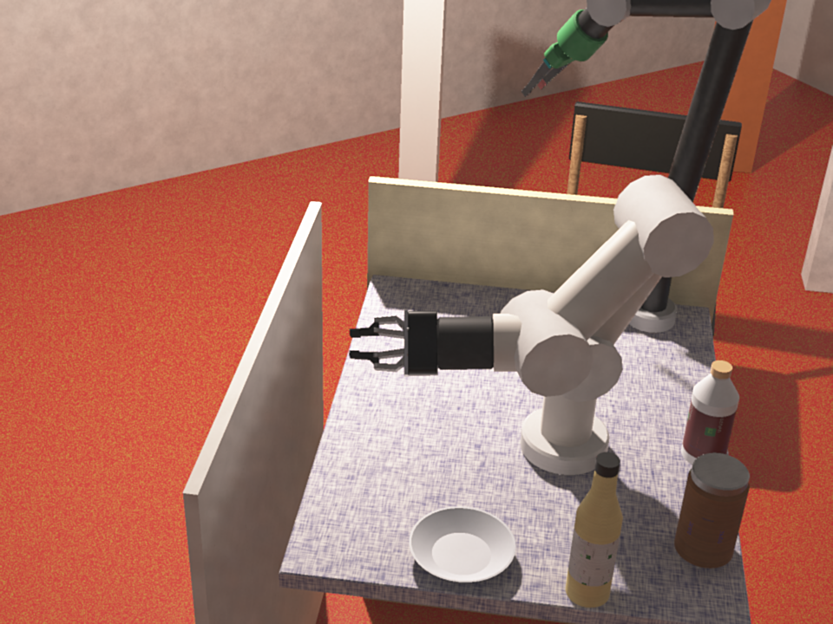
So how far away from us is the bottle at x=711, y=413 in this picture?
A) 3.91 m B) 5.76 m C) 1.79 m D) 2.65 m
C)
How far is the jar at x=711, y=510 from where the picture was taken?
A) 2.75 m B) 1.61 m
B)
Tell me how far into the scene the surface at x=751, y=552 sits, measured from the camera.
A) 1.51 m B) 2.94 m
B)
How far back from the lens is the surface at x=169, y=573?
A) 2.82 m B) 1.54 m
A)
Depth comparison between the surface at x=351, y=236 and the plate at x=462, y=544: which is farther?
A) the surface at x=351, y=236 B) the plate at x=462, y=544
A)
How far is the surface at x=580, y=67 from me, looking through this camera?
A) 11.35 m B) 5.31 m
B)
